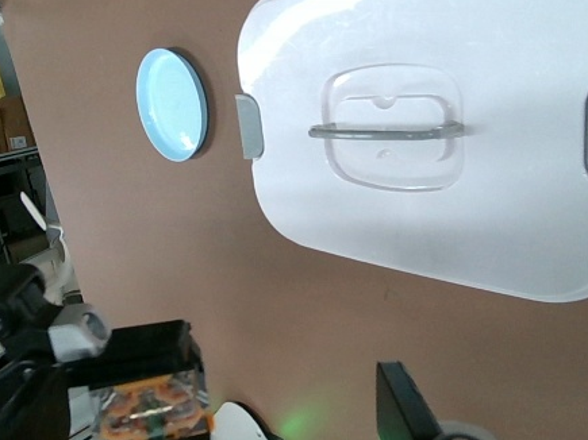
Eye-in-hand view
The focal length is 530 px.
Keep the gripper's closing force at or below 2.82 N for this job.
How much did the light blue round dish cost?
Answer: I can't tell what it cost from the photo.
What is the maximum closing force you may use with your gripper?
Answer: My gripper's closing force may be at most 2.82 N.
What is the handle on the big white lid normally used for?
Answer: It is normally used for gripping and lifting the lid.
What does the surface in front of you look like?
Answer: A plain brown surface
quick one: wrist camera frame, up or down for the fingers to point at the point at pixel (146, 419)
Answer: down
